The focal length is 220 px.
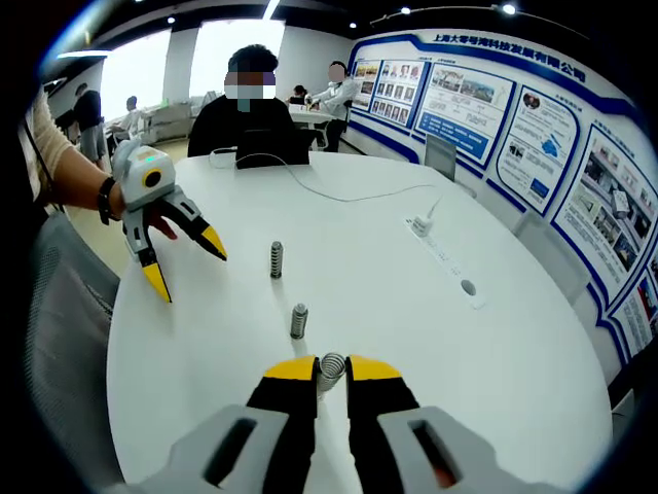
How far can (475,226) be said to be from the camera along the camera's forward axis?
0.593 metres

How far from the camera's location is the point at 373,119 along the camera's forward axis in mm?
3037

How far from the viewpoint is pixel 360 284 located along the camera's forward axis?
0.317 metres

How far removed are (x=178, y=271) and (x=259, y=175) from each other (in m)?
0.361

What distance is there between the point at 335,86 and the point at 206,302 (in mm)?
2589

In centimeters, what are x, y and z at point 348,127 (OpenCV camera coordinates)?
(29.9, -253.5, 377.3)

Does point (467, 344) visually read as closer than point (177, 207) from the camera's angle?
No

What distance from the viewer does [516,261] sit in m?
0.505

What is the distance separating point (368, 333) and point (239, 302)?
0.552 ft

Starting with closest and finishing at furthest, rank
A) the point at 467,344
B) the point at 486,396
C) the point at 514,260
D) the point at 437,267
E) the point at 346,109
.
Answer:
the point at 486,396 → the point at 467,344 → the point at 437,267 → the point at 514,260 → the point at 346,109

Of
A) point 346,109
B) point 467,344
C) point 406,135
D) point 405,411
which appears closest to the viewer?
point 405,411

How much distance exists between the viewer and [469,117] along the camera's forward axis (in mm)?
1585

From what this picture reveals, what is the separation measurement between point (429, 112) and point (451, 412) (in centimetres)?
286.3

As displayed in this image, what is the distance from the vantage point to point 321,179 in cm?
57.2

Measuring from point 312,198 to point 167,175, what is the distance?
0.328 metres

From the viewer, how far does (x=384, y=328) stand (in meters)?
0.266

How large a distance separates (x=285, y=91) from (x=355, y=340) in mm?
4615

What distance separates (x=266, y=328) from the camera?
235mm

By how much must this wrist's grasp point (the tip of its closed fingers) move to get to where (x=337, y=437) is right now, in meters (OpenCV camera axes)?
(0.001, 0.118, 0.031)

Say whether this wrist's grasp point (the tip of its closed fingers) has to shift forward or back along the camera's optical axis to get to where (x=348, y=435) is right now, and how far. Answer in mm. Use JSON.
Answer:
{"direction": "forward", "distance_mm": 34}

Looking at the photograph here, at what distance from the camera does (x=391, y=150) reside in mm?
2854

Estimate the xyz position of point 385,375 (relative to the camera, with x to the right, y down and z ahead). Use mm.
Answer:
(22, 51, 81)

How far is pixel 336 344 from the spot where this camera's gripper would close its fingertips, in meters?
0.122

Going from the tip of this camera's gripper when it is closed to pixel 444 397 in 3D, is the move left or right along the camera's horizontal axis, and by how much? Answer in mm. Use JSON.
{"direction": "right", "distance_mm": 134}

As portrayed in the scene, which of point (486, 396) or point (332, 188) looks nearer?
point (486, 396)

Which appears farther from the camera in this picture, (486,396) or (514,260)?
(514,260)

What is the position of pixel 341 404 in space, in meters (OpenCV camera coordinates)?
(0.009, 0.154, 0.185)
